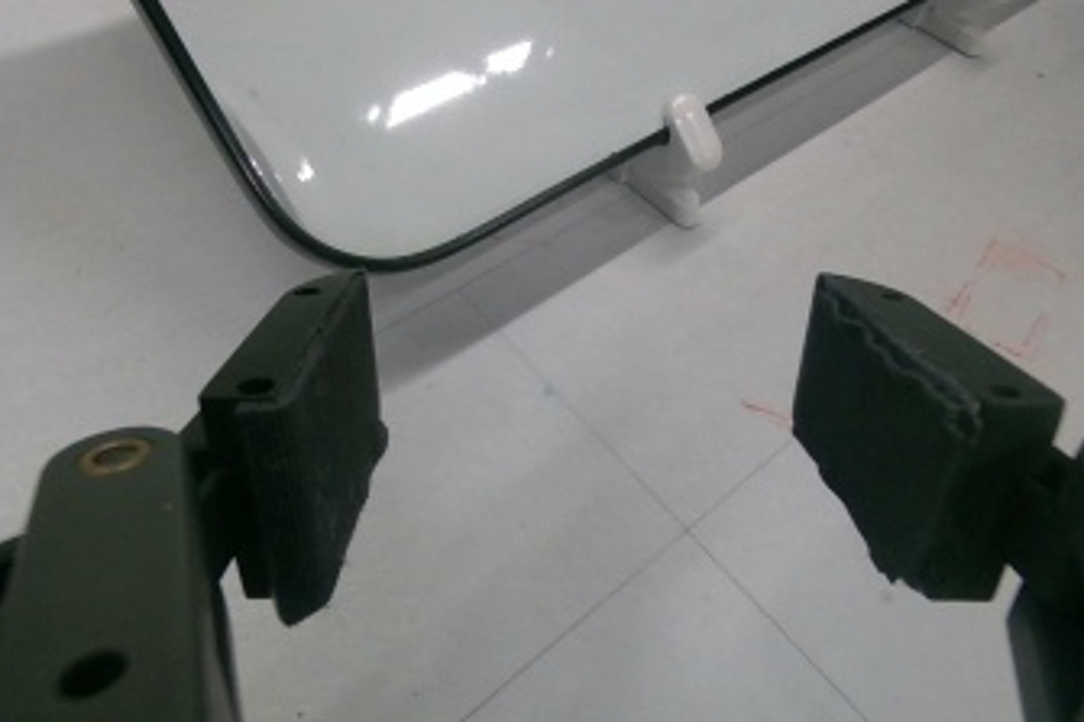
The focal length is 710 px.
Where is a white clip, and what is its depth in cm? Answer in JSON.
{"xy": [664, 169], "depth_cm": 21.2}
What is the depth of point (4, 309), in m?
0.187
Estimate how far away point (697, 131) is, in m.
0.199
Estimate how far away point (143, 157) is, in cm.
22.3
